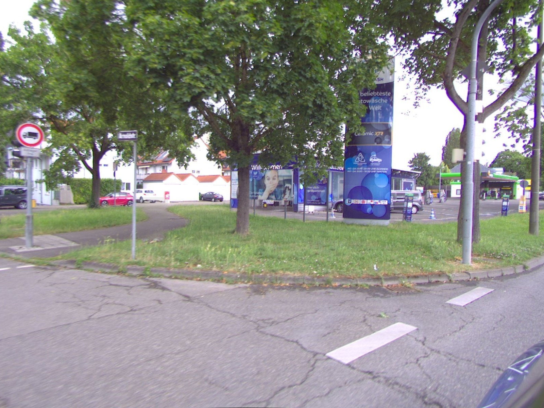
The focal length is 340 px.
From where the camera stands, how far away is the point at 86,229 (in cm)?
1146

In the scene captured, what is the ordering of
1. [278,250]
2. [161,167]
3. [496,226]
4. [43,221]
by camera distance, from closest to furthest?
[278,250] < [43,221] < [496,226] < [161,167]

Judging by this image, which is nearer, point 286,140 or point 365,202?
point 286,140

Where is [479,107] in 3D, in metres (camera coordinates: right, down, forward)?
(5.65, -2.53, 9.65)

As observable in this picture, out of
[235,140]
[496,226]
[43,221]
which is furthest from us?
[496,226]

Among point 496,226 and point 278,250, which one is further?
point 496,226

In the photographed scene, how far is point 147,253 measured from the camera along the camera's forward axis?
704cm

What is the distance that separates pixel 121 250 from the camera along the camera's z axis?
752 cm

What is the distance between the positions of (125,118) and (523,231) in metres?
14.8

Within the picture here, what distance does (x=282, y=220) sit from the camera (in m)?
16.1

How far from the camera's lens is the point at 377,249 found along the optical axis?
27.8ft

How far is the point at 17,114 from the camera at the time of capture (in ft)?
45.0

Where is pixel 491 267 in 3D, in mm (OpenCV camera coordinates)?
(4631, 1290, 7514)

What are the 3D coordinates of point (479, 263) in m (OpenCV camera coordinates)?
(4.56, 1.25, 7.82)

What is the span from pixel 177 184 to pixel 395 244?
133 feet

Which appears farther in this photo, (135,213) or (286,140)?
(286,140)

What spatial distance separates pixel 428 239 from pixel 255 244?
5.16 metres

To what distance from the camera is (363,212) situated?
51.4ft

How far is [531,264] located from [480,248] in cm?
121

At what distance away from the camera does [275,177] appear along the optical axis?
17.3 metres

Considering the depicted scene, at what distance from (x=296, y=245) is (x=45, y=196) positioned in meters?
40.4

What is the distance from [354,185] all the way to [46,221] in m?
12.7

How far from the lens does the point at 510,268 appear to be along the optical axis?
7710 millimetres
